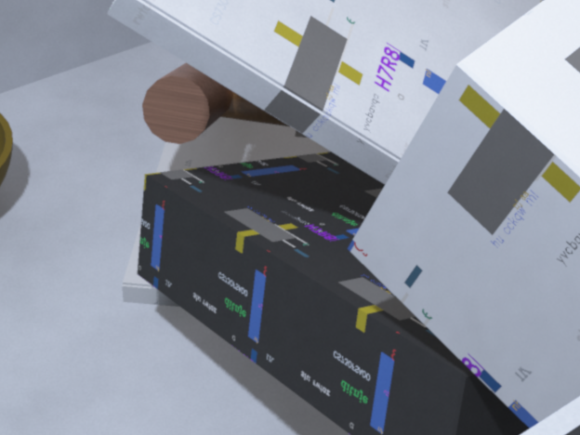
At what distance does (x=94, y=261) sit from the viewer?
50.0 cm

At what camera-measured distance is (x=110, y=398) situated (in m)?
0.442

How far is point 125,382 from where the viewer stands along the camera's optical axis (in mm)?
448

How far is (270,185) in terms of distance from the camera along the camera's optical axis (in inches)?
17.16

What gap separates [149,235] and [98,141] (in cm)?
14.2

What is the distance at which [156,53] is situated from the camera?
62.8 centimetres

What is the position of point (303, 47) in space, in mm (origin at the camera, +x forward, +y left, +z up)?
(366, -4, 50)

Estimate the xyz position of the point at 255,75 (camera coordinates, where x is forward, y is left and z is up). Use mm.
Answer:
(352, 10, 41)

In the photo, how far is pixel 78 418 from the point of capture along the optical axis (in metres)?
0.434

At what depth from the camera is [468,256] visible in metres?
0.286

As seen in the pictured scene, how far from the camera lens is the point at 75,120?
1.898 ft

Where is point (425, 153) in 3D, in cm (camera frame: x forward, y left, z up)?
(27.8, -3.1, 1.4)

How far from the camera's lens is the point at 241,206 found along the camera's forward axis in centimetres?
41.2
